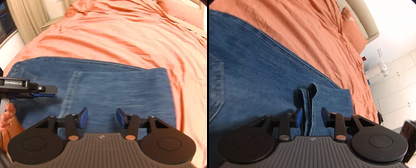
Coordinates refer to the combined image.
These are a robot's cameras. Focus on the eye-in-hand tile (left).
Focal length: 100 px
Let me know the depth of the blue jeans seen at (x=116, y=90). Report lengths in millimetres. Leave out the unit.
225
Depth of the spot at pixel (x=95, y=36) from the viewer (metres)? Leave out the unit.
0.376
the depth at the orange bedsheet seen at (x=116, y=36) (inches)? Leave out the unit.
14.0
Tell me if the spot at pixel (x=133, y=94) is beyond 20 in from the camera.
No
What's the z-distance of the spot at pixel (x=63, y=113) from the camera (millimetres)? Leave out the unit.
200
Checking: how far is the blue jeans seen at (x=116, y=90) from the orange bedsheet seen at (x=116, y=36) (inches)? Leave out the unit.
10.1
